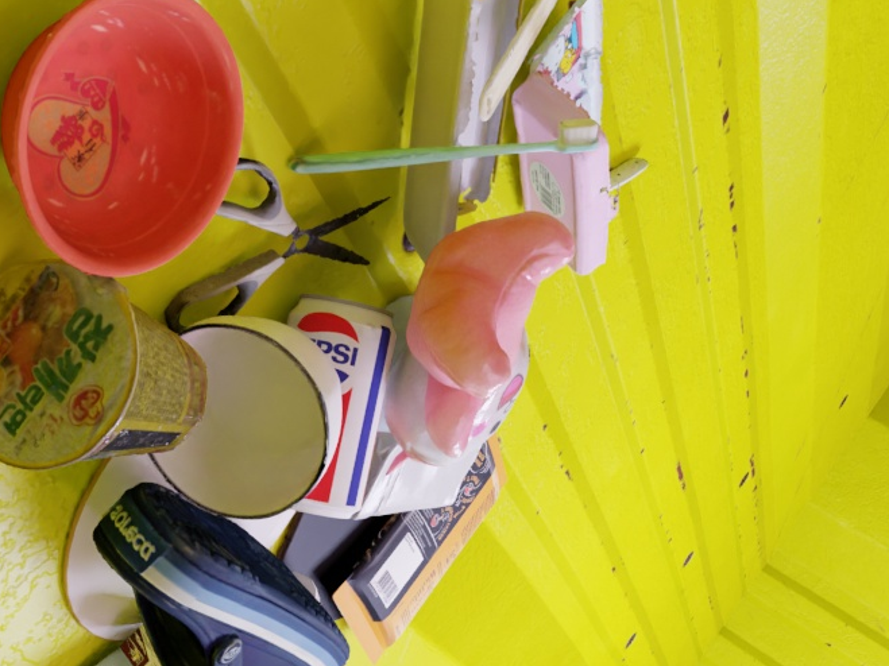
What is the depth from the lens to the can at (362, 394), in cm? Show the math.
Edge pixels: (332, 297), (346, 518)
Physical size parallel to the image plane ≈ 14.0 cm
Size in the image = √((346 - 332)² + (518 - 297)²) = 221 px
Focal length ≈ 1240 px
Distance = focal length · physical size / size in the image = 1240 · 14.0 / 221 = 78.6 cm
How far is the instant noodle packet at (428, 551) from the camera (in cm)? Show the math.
Edge pixels: (499, 444), (350, 630)
Physical size parallel to the image plane ≈ 21.0 cm
Size in the image = √((499 - 350)² + (630 - 444)²) = 238 px
Distance = focal length · physical size / size in the image = 1240 · 21.0 / 238 = 109.4 cm
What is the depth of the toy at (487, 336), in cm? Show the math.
Edge pixels: (527, 211), (419, 460)
Physical size parallel to the image plane ≈ 17.4 cm
Size in the image = √((527 - 419)² + (460 - 211)²) = 271 px
Distance = focal length · physical size / size in the image = 1240 · 17.4 / 271 = 79.6 cm
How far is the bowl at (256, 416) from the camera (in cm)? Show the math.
Edge pixels: (245, 316), (245, 518)
Physical size parallel to the image plane ≈ 11.6 cm
Size in the image = 518 - 316 = 202 px
Distance = focal length · physical size / size in the image = 1240 · 11.6 / 202 = 71.2 cm
